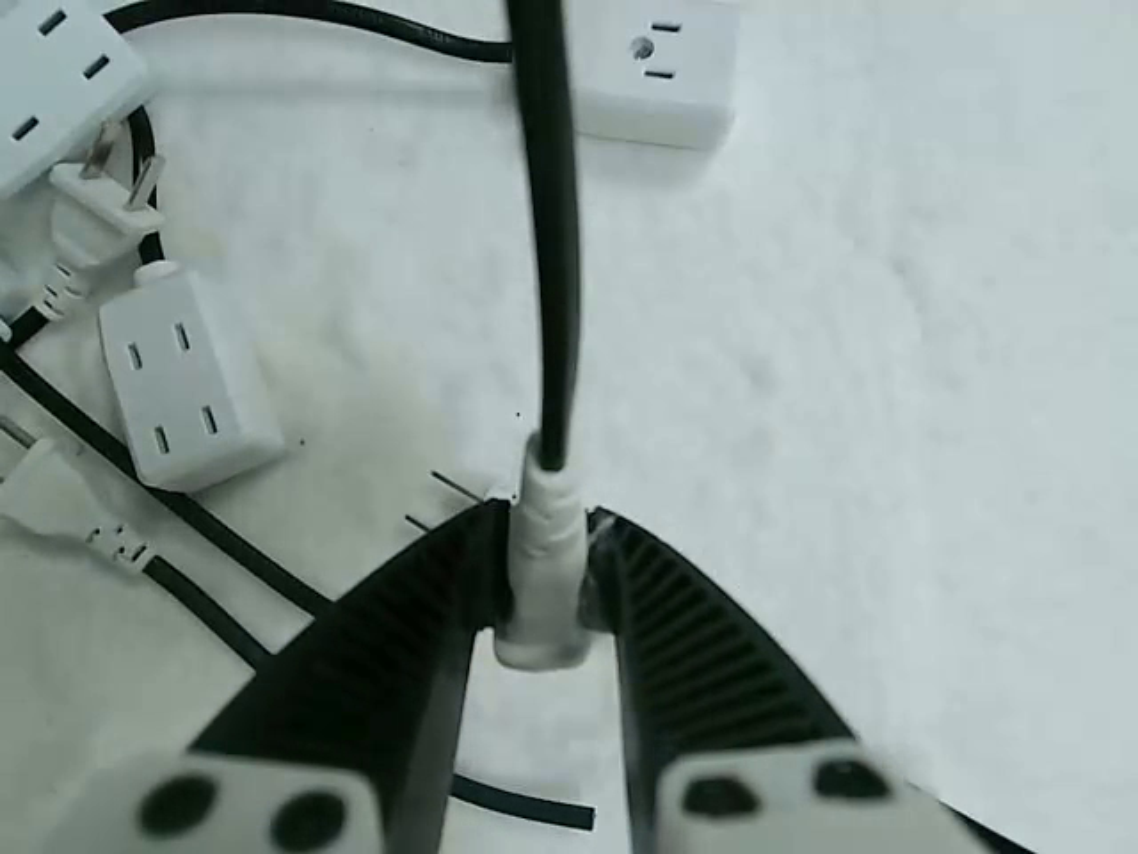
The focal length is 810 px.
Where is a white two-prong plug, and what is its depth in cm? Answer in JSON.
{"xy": [537, 596], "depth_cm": 12.4}
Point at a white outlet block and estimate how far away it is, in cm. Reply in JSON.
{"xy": [180, 381], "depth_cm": 19.0}
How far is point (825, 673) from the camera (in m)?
0.195
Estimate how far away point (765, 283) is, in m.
0.206
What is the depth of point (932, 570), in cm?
19.6
